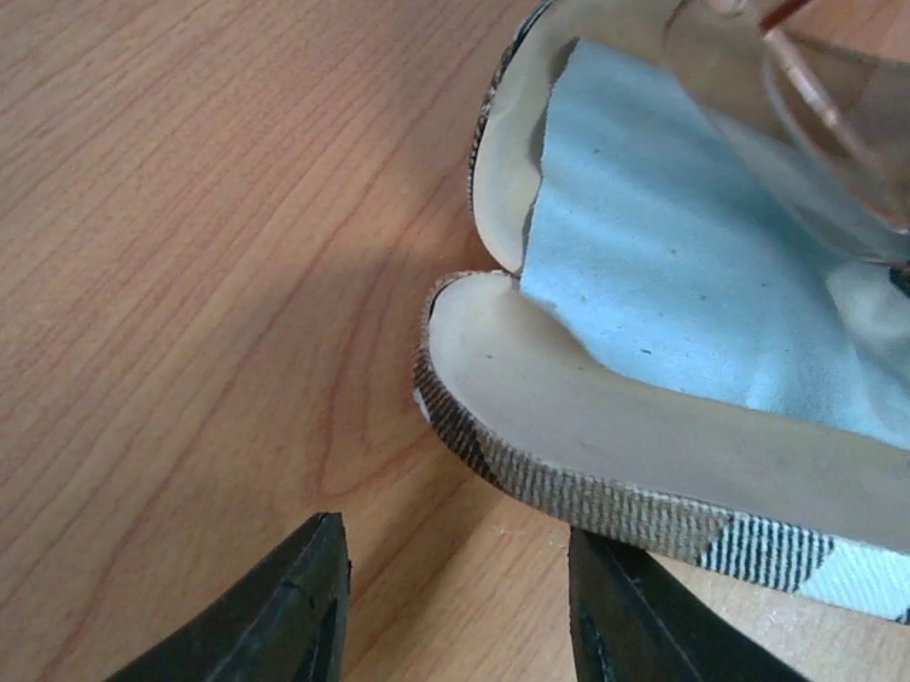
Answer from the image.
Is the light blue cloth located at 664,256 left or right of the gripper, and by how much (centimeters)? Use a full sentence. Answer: Lining my fingers up with the light blue cloth located at 664,256 takes a sideways move of 4.4 centimeters right.
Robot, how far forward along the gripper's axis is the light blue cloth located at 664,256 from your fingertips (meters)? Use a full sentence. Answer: Along where the gripper points, the separation between its tips and the light blue cloth located at 664,256 is 0.044 meters.
